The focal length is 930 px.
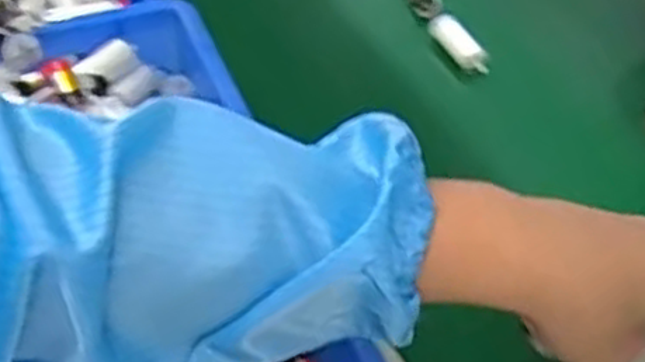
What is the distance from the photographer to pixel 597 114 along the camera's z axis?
2.899 feet

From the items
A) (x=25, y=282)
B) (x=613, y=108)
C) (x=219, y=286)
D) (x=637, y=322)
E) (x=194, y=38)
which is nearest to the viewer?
(x=25, y=282)

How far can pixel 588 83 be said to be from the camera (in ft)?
2.93

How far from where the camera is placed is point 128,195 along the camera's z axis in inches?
13.64

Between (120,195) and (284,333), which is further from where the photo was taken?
(284,333)

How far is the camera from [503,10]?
0.94 m

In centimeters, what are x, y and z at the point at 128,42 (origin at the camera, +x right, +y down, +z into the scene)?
(-12.9, -9.2, 64.6)

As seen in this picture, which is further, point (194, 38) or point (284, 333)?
point (194, 38)

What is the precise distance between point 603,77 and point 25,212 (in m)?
0.69

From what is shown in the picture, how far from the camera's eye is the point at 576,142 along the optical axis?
87.7cm

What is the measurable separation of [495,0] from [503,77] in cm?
8.8

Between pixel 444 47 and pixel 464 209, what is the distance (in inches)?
15.20

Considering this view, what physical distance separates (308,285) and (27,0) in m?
0.45

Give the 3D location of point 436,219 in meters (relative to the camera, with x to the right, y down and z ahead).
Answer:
(0.045, 0.015, 0.363)

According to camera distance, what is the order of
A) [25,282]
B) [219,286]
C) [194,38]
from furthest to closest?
[194,38]
[219,286]
[25,282]

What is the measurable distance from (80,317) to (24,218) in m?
0.05

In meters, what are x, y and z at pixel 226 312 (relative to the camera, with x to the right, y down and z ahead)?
(-0.037, 0.051, 0.365)

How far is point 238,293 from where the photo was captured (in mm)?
359

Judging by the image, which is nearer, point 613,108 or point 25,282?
point 25,282

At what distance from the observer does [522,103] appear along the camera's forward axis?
0.90 meters

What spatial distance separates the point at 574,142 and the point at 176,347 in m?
0.60

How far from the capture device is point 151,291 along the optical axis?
0.35m

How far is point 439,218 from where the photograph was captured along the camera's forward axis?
1.196 ft
